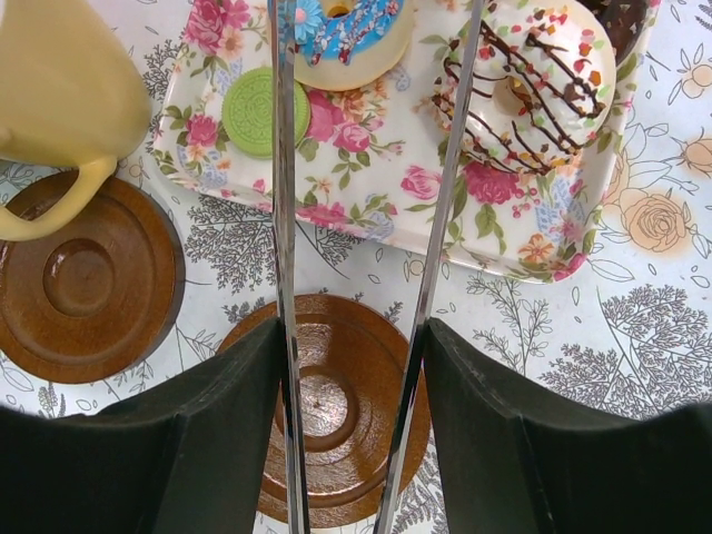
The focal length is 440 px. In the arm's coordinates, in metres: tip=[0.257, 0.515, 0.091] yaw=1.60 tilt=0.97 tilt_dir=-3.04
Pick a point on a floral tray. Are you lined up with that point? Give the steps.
Floral tray: at (369, 160)
Where the gripper would land if lowered vertically: (366, 323)
Offset right in the picture ≈ 0.001 m
Offset up in the picture ≈ 0.080 m
Picture right, in the arm's axes = (cos(yaw), sin(yaw)) = (cos(1.60), sin(1.60)) = (-0.029, 1.000)
Picture up, in the arm's axes = (-sin(yaw), cos(yaw)) = (-1.000, -0.029)
Move = offset right * picture right + offset up * picture up = 0.001 * (-0.029, 1.000) + 0.080 * (-1.000, -0.029) = (-0.080, -0.001) m
New position = tip + move = (0.257, 0.515) + (-0.080, -0.001) = (0.177, 0.514) m
Distance to move = sqrt((-0.080)^2 + (-0.001)^2) = 0.080 m
Lined up (within 0.02 m)? 0.080 >= 0.02, so no
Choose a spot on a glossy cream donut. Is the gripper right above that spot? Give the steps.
Glossy cream donut: at (545, 66)
Where the gripper would land if lowered vertically: (366, 323)
Offset right in the picture ≈ 0.067 m
Offset up in the picture ≈ 0.090 m
Picture right, in the arm's axes = (cos(yaw), sin(yaw)) = (cos(1.60), sin(1.60)) = (-0.029, 1.000)
Picture up, in the arm's axes = (-sin(yaw), cos(yaw)) = (-1.000, -0.029)
Move = offset right * picture right + offset up * picture up = 0.067 * (-0.029, 1.000) + 0.090 * (-1.000, -0.029) = (-0.092, 0.064) m
New position = tip + move = (0.257, 0.515) + (-0.092, 0.064) = (0.165, 0.579) m
Distance to move = sqrt((-0.092)^2 + 0.064^2) = 0.112 m
Lined up (within 0.02 m)? 0.112 >= 0.02, so no
